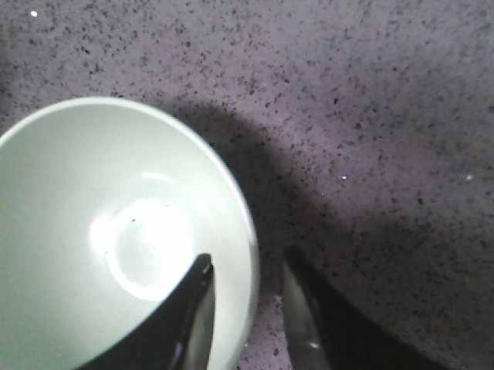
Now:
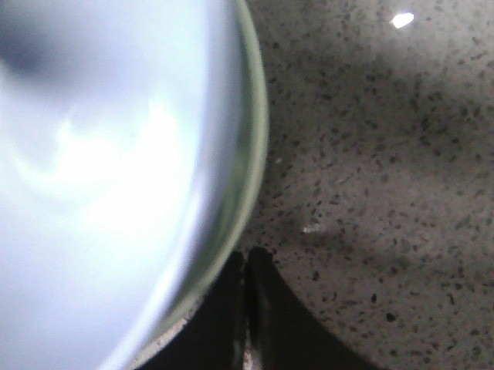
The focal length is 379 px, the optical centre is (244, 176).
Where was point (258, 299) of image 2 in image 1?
on the gripper
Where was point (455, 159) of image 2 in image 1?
[376, 282]
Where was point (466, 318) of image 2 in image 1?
out of view
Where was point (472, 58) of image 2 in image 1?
[390, 213]
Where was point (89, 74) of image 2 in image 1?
[113, 193]
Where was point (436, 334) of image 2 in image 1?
out of view
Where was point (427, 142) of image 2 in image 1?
[358, 268]
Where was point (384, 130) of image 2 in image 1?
[329, 255]
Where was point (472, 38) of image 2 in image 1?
[391, 199]
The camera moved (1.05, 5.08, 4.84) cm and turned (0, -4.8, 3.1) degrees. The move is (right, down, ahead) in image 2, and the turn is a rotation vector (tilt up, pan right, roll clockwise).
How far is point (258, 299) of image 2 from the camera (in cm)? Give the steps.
Same point in image 1: it moves with the camera, so can't triangulate
Depth by eye: about 8.5 cm
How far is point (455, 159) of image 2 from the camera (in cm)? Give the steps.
Same point in image 1: (376, 282)
Lens distortion: small
With the camera's turn undone = (376, 282) rotated by (0, 4.8, -3.1) degrees = (419, 277)
Disparity in y = 277 - 159 = 118 px
Pixels from centre = 277 - 176 = 101 px
Depth = (focal length * move down - pixels from centre * move ahead) / disparity = (379 * 5.08 - 101 * 4.84) / 118 = (1925.32 - 488.84) / 118 = 1436.48 / 118 = 12.2 cm
